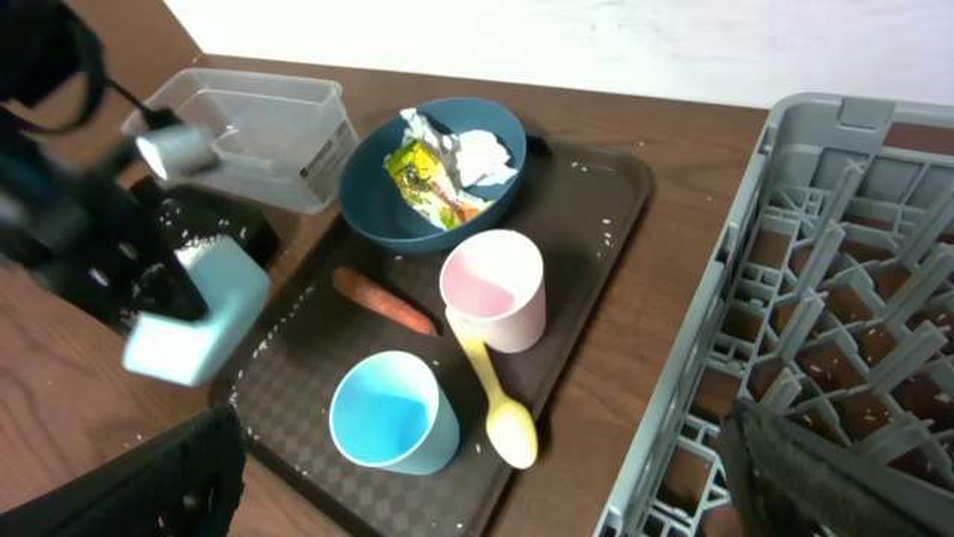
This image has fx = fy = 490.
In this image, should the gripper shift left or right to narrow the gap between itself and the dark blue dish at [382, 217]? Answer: left
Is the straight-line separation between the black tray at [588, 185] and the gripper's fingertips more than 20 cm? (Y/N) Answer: Y
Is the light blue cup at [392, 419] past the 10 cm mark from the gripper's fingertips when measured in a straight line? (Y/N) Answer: Y
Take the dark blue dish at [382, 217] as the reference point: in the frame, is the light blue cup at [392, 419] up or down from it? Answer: down
